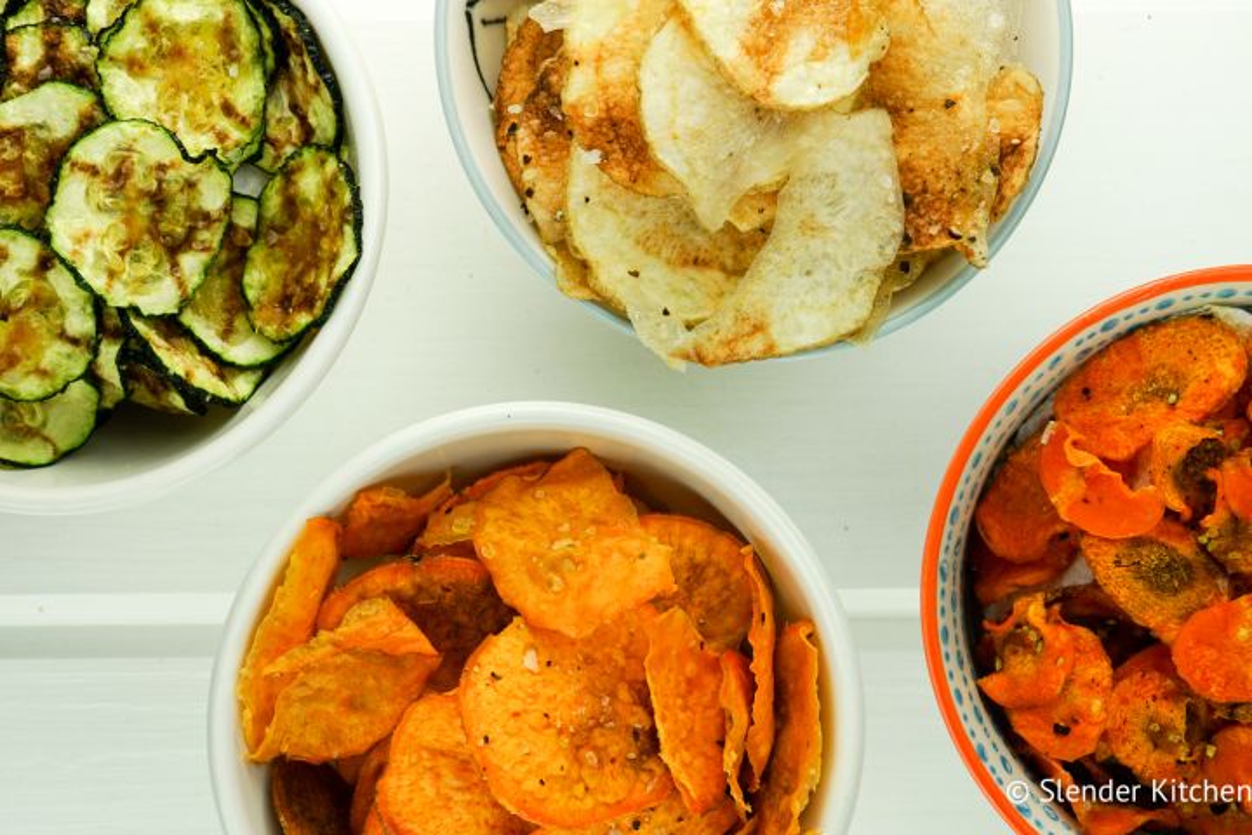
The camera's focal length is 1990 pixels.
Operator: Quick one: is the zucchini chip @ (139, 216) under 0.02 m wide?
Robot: no
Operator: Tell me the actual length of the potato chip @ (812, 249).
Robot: Looks like 0.054 m.
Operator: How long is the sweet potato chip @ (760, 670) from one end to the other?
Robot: It measures roughly 0.043 m.
